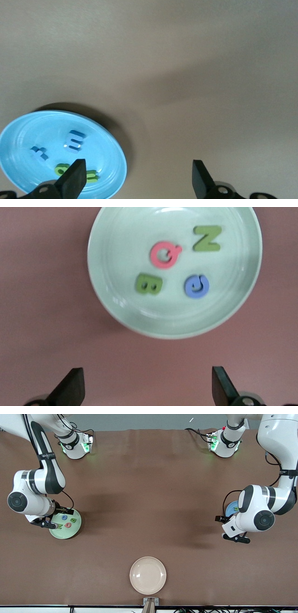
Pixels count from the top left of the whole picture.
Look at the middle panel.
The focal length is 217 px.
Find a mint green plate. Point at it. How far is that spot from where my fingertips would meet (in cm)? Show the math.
Where the fingertips would meet: pixel (147, 370), depth: about 16.4 cm
Mint green plate: pixel (122, 229), depth: about 24.6 cm
Ahead = object depth - fingertip depth = 24.6 - 16.4 = 8.2 cm
Right of the fingertips: about -3.5 cm
Down from the fingertips: about -13.1 cm
Distance = sqrt(ahead^2 + right^2 + down^2) = sqrt(8.2^2 + (-3.5)^2 + (-13.1)^2) = 15.8 cm
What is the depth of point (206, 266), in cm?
27.3
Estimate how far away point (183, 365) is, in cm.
33.2
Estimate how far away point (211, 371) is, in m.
0.341
